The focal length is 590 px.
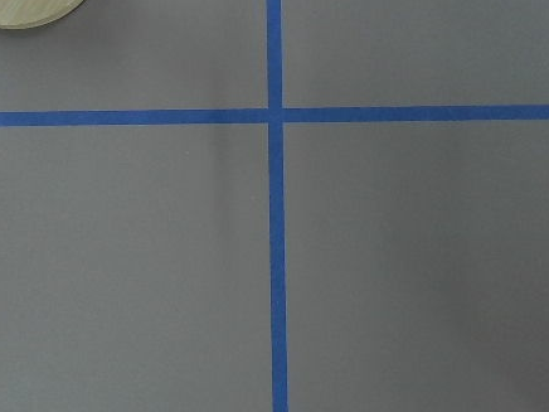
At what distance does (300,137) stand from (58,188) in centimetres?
16.9

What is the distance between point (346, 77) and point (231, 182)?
4.21 inches

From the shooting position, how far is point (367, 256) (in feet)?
1.310

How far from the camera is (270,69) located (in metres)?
0.402

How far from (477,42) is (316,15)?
11.2 centimetres

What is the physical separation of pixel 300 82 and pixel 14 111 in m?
0.198

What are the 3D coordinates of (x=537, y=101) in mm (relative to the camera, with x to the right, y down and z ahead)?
(178, -71, 411)

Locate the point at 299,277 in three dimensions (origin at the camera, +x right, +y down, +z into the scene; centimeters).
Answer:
(1.6, 4.8, 39.6)

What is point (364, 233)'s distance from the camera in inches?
15.75

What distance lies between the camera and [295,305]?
39.5cm

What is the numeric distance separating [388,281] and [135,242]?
0.564 feet

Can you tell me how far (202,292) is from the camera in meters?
0.392

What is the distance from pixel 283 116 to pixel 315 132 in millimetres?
24

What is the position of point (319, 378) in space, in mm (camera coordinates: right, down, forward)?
(29, 114, 394)

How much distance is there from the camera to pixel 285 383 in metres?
0.392

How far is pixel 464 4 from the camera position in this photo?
0.411 m

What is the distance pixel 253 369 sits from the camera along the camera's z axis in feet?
1.284

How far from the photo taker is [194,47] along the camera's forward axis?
40.0 centimetres
